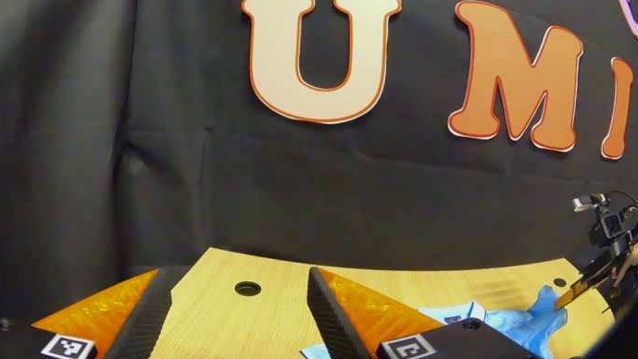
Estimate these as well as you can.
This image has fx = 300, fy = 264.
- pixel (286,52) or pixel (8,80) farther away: pixel (286,52)
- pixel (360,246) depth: 0.71 meters
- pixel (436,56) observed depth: 0.53 meters
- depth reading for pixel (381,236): 0.69 meters
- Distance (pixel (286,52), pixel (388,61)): 0.22 meters
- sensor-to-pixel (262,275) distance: 0.65 meters
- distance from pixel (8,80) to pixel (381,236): 0.83 meters
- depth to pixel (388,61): 0.55 meters
